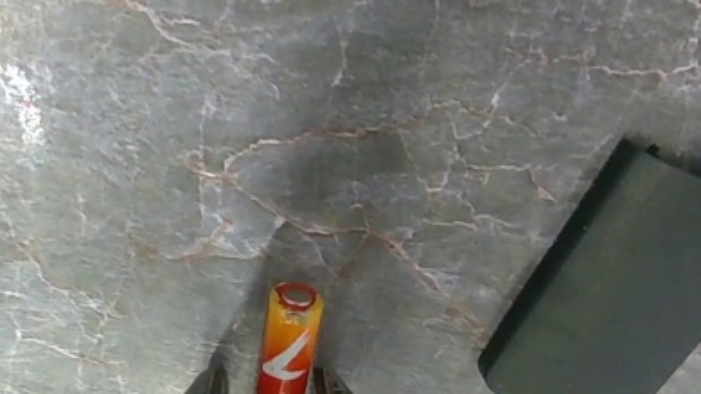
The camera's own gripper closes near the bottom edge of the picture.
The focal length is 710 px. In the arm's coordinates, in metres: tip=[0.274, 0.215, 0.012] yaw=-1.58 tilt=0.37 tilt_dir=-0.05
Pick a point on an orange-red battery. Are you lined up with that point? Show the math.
Orange-red battery: pixel (293, 304)
Going straight down, the gripper lands at: (266, 384)
Error right in the image: about 0.005 m
Error up in the image: about 0.022 m
Image right, in the arm's axes = (cos(yaw), sin(yaw)) = (cos(-1.58), sin(-1.58)) = (-0.009, -1.000)
Image up, in the arm's axes = (-sin(yaw), cos(yaw)) = (1.000, -0.009)
Move = error right * image right + error up * image up = 0.005 * (-0.009, -1.000) + 0.022 * (1.000, -0.009) = (0.022, -0.005) m
New position = tip + move = (0.274, 0.215) + (0.022, -0.005) = (0.296, 0.210) m
Length of the move = sqrt(0.022^2 + (-0.005)^2) = 0.023 m
Lined up (within 0.02 m)? 0.023 >= 0.02, so no
